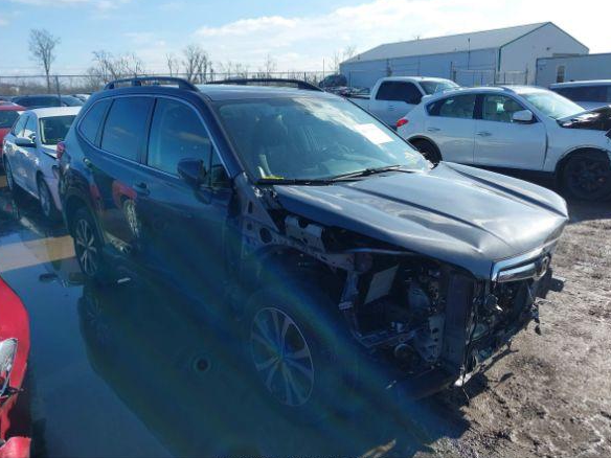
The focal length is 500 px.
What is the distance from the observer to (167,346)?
4053 mm

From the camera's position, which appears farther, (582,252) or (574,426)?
(582,252)

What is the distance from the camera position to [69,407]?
3376mm

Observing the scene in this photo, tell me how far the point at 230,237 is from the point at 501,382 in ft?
6.86

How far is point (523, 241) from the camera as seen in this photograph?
273 cm

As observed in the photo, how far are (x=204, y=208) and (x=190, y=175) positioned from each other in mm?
274

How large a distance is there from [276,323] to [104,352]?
1.80 metres

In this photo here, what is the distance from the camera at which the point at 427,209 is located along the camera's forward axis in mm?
2930

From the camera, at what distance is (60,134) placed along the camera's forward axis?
8.03 metres

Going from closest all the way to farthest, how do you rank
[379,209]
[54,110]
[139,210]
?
[379,209] < [139,210] < [54,110]

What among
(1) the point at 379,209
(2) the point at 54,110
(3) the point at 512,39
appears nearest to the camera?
(1) the point at 379,209

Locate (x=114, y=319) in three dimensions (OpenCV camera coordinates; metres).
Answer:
(-1.72, 0.81, 4.54)

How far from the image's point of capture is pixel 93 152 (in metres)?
4.77

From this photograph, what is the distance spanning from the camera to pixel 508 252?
102 inches

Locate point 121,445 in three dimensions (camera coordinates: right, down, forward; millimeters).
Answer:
(-1090, 1288, 3012)

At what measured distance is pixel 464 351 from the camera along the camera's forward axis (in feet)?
8.55

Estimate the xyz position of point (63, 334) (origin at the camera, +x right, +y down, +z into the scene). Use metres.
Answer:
(-2.09, 0.91, 4.36)

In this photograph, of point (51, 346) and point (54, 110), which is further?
point (54, 110)

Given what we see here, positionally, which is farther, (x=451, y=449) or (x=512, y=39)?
(x=512, y=39)

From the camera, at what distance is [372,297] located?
9.44ft

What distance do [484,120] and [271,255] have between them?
7199 millimetres

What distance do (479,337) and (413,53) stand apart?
4849cm

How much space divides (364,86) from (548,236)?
146ft
